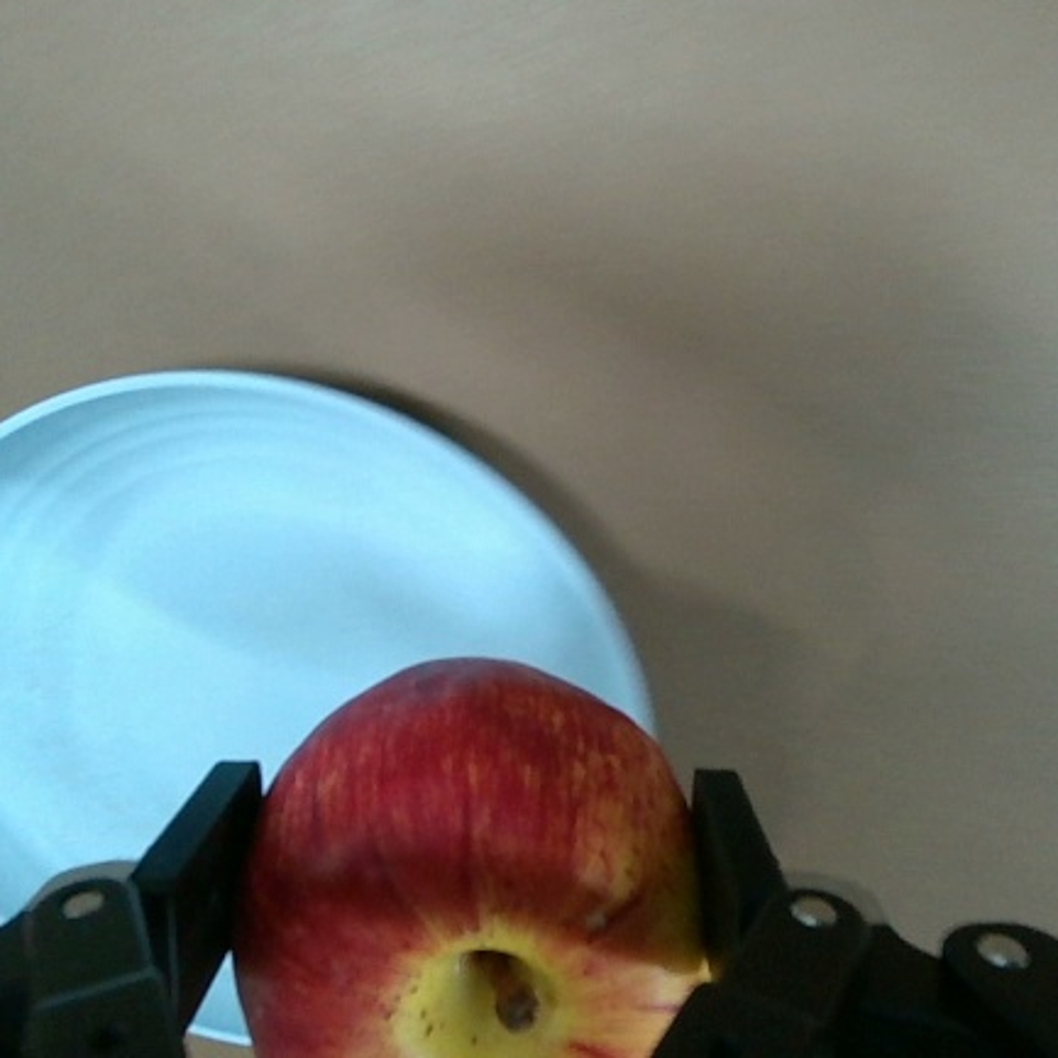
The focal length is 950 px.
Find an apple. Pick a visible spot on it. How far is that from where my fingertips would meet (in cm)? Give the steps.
Where the fingertips would meet: pixel (476, 840), depth ≈ 16.4 cm
Apple: pixel (467, 839), depth ≈ 11.9 cm
Ahead = object depth - fingertip depth = 11.9 - 16.4 = -4.5 cm
Right of the fingertips ≈ 0.2 cm
Down from the fingertips ≈ -1.7 cm
Total distance = √(ahead² + right² + down²) = √((-4.5)² + 0.2² + (-1.7)²) = 4.8 cm
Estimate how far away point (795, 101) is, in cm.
20.2
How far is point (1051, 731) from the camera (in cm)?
24.6
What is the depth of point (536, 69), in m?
0.204
